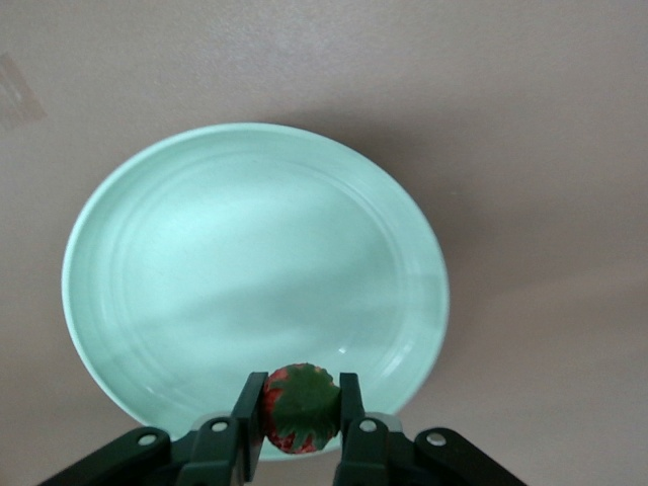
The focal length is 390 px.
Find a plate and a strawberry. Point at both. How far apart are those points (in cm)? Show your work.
Plate: at (244, 248), depth: about 21.2 cm
Strawberry: at (300, 405), depth: about 13.5 cm
Offset in the image plane: about 6.5 cm
Depth offset = 21.2 - 13.5 = 7.7 cm
Total distance = sqrt(offset in the image plane^2 + depth offset^2) = sqrt(6.5^2 + 7.7^2) = 10.1 cm
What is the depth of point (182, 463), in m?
0.11
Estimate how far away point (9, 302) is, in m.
0.22
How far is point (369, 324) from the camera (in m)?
0.23
